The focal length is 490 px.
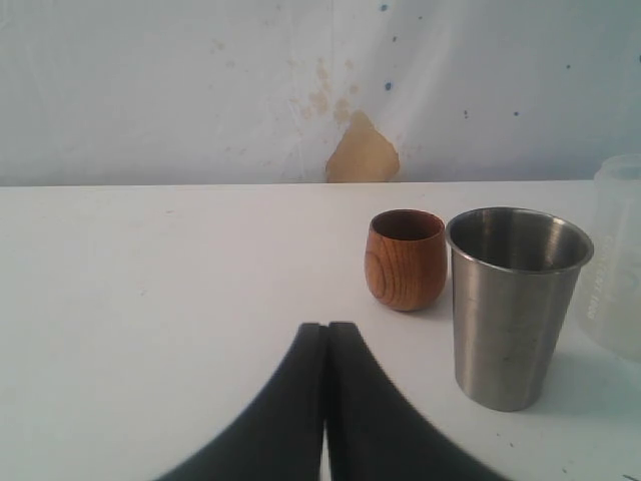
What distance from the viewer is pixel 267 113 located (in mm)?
712

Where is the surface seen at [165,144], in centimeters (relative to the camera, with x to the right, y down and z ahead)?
(-22.9, -11.0, 74.0)

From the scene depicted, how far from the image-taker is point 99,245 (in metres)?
0.575

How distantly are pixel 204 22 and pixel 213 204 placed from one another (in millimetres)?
242

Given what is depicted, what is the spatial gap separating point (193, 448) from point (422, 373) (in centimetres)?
17.1

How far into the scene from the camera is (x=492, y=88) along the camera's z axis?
2.244 ft

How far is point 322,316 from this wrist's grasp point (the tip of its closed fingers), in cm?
32.9

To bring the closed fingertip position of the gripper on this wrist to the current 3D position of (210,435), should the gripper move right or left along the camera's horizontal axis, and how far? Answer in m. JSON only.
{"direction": "left", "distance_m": 0.074}

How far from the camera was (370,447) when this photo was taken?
6.7 centimetres

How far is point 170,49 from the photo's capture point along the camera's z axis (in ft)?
2.221

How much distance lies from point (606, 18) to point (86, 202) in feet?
2.398

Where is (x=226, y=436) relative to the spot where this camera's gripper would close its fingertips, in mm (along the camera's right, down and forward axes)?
(-15, -1, -49)

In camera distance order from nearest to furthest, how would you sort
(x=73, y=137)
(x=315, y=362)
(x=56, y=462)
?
(x=315, y=362)
(x=56, y=462)
(x=73, y=137)

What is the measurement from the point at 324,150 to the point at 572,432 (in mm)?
499

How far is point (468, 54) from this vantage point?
66.5 centimetres

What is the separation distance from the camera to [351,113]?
0.707 metres

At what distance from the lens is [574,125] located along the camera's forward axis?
704 mm

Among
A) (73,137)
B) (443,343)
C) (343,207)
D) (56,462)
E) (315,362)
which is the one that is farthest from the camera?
(73,137)

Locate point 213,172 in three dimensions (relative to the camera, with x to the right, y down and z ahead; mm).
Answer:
(-162, -70, 757)

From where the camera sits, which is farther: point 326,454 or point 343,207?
point 343,207

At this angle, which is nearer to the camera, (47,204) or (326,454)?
(326,454)

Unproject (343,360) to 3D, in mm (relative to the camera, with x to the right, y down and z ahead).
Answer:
(5, 27, 95)

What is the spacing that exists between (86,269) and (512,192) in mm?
539

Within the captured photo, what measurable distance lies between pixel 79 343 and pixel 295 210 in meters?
0.307

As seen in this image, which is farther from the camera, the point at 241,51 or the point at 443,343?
the point at 241,51

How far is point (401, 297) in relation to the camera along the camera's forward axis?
0.425 m

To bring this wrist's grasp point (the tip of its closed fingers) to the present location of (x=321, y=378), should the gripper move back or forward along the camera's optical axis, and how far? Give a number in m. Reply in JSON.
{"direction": "back", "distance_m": 0.030}
